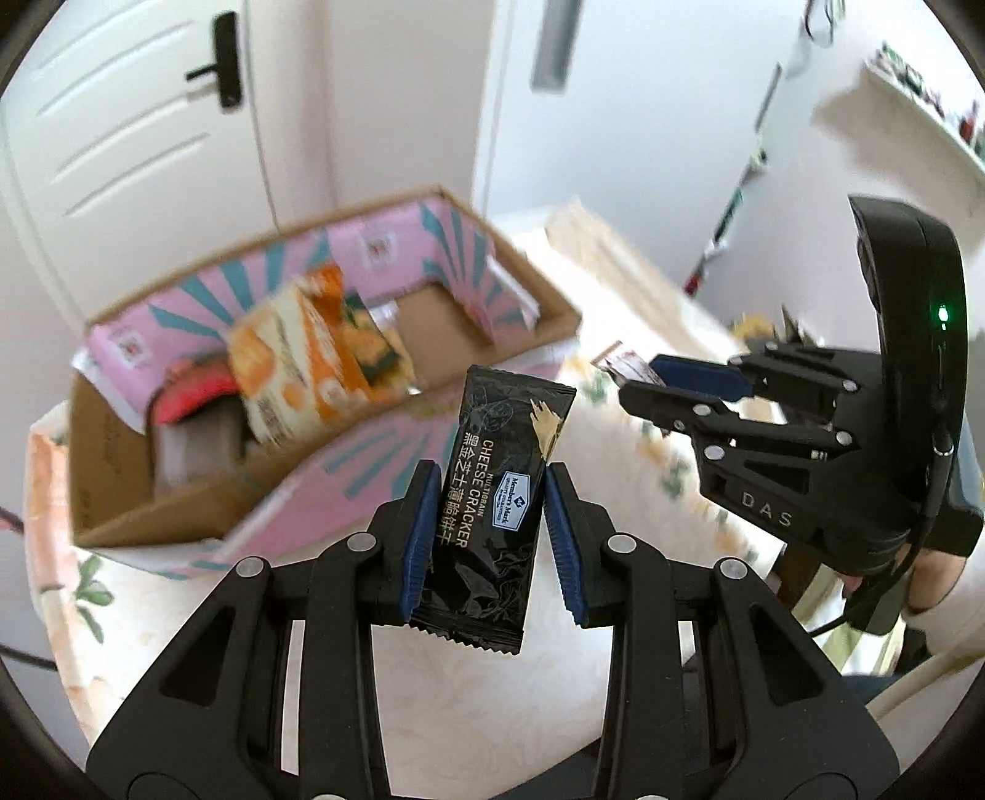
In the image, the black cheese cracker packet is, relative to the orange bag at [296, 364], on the right.
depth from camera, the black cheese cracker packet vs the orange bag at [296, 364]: closer
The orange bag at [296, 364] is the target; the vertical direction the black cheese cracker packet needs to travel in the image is up.
